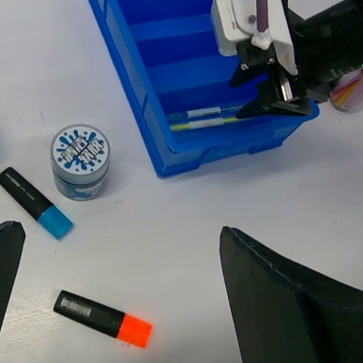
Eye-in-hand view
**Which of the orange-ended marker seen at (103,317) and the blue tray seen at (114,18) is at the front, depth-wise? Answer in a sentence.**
Of the orange-ended marker seen at (103,317) and the blue tray seen at (114,18), nearest the camera position is the orange-ended marker.

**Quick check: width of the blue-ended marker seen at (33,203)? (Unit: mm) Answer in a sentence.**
To grasp the blue-ended marker seen at (33,203), the gripper must open about 26 millimeters.

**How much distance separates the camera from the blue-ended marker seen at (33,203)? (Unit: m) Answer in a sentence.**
The blue-ended marker seen at (33,203) sits 0.417 meters from the camera.

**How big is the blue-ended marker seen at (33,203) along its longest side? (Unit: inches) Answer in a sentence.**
Along its longest axis, the blue-ended marker seen at (33,203) measures 4.1 inches.

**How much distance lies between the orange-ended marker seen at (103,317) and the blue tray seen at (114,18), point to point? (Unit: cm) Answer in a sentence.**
distance from the orange-ended marker seen at (103,317) to the blue tray seen at (114,18) is roughly 35.1 centimeters

